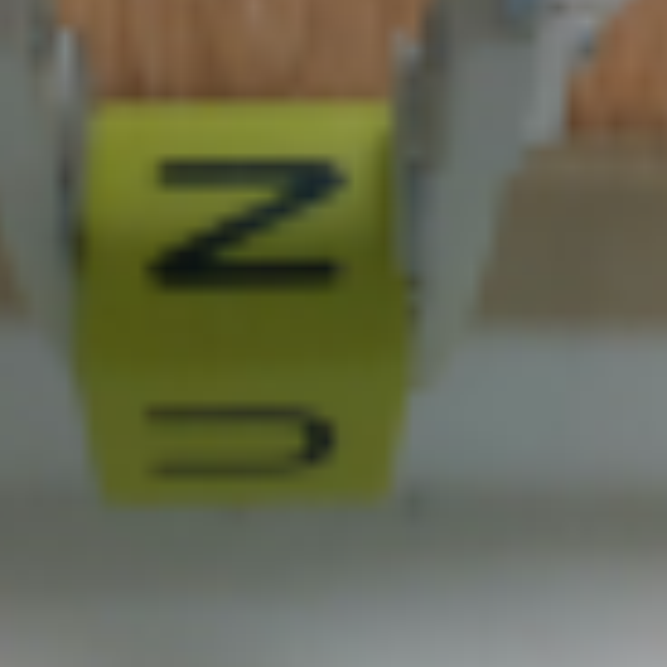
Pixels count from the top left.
farther item, pixel [500, 326] vs pixel [616, 572]	pixel [616, 572]
pixel [572, 137] vs pixel [572, 587] closest	pixel [572, 137]
range to pixel [500, 442]	27.6 centimetres
pixel [558, 413] z-depth	27.0 centimetres
depth to pixel [558, 529]	28.6 centimetres
